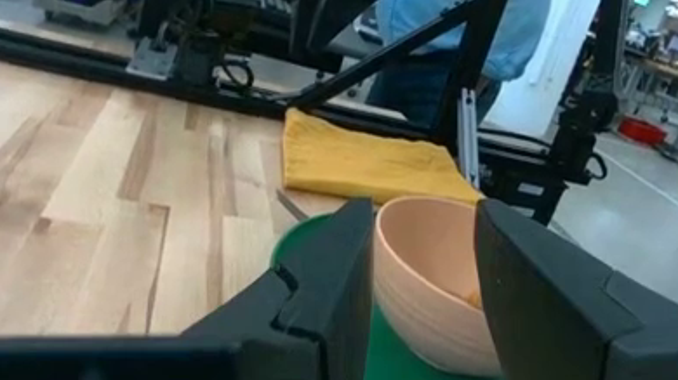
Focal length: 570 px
**How far do the arm's fingertips sit from the peach-orange bowl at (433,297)?
Options: 3.7 centimetres | 6.7 centimetres | 22.0 centimetres | 12.1 centimetres**
22.0 centimetres

